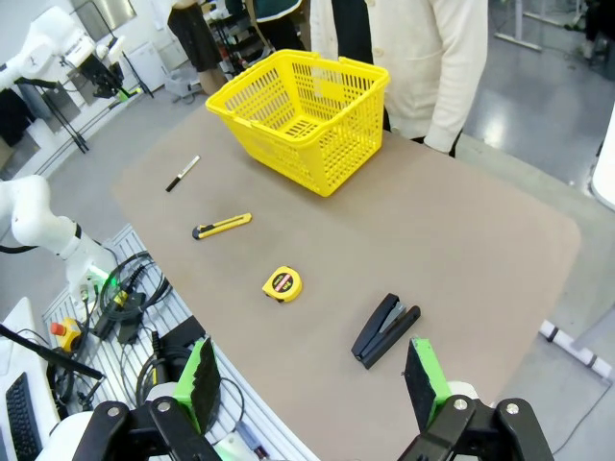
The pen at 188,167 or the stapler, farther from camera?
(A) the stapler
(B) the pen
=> B
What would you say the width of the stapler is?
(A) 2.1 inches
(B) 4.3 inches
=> A
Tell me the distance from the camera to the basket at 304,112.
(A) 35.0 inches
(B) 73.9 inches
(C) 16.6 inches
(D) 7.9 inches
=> A
